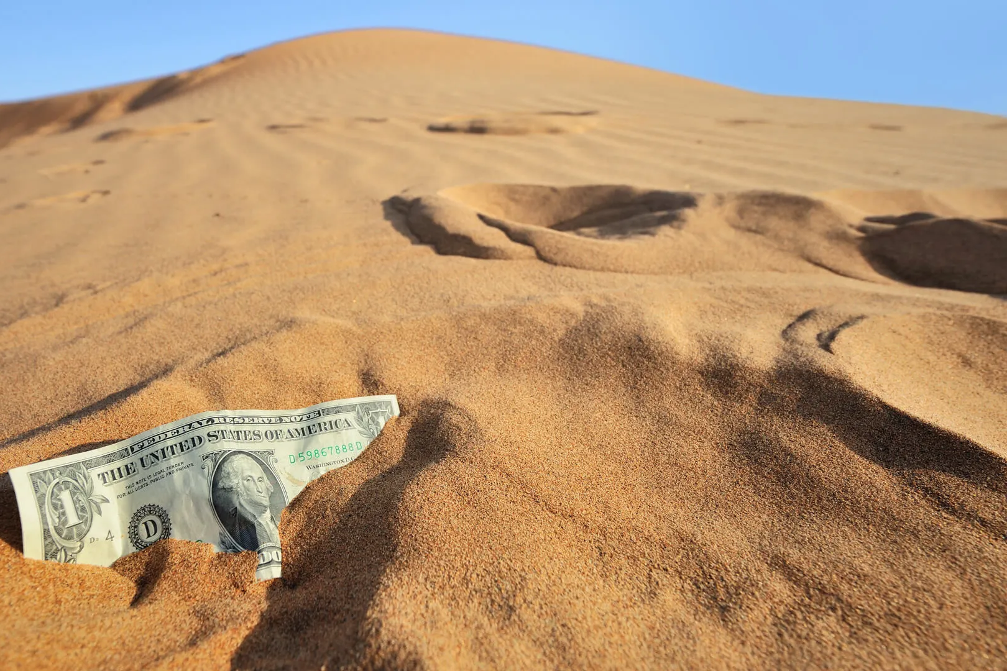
The camera sees the dollar bill at a depth of 259 millimetres.
